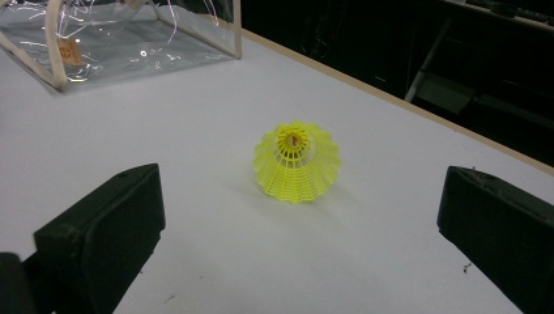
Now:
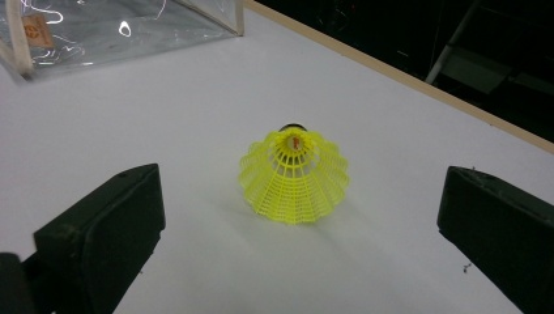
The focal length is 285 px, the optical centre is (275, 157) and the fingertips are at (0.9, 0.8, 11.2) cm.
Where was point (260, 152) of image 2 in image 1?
[268, 144]
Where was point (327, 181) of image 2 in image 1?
[322, 168]
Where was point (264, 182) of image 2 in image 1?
[271, 170]
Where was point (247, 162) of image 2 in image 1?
[259, 151]
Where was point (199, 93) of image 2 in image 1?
[207, 104]
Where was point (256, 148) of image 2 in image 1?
[266, 140]
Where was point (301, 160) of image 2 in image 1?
[299, 154]
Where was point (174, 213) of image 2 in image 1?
[194, 199]
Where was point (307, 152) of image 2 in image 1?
[304, 147]
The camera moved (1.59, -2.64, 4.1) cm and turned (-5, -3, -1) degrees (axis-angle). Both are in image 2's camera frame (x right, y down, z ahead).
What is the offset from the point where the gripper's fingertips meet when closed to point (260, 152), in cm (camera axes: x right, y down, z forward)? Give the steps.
Same point in image 1: (268, 144)
Lens distortion: small
Corrected for the turn = (268, 144) rotated by (5, 3, 1) degrees = (283, 119)
Disparity in y = 119 - 152 = -33 px
Pixels from centre = 119 - 157 = -38 px
Depth = (focal length * move down - pixels from centre * move ahead) / disparity = (285 * (-2.64) - (-38) * 4.1) / (-33) = (-752.4 - (-155.8)) / (-33) = -596.6 / (-33) = 18.1 cm
Right of the camera = (x - centre x) * depth / focal length = (260 - 275) * 18.1 / 285 = -1.0 cm
Down from the camera = (y - centre y) * depth / focal length = (152 - 157) * 18.1 / 285 = -0.3 cm
From the fingertips = (right, down, depth) - fingertips = (-1.0, -0.3, 18.1) - (0.9, 0.8, 11.2) = (-1.9, -1.1, 6.9) cm
Would the fingertips close on that exact spot? no
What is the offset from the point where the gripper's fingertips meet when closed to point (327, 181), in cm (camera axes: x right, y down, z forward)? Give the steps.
Same point in image 1: (322, 168)
Lens distortion: small
Corrected for the turn = (322, 168) rotated by (5, 3, 1) degrees = (338, 144)
Disparity in y = 144 - 181 = -37 px
Pixels from centre = 144 - 157 = -13 px
Depth = (focal length * move down - pixels from centre * move ahead) / disparity = (285 * (-2.64) - (-13) * 4.1) / (-37) = (-752.4 - (-53.3)) / (-37) = -699.1 / (-37) = 18.9 cm
Right of the camera = (x - centre x) * depth / focal length = (327 - 275) * 18.9 / 285 = 3.4 cm
Down from the camera = (y - centre y) * depth / focal length = (181 - 157) * 18.9 / 285 = 1.6 cm
From the fingertips = (right, down, depth) - fingertips = (3.4, 1.6, 18.9) - (0.9, 0.8, 11.2) = (2.5, 0.8, 7.7) cm
Would the fingertips close on that exact spot? no
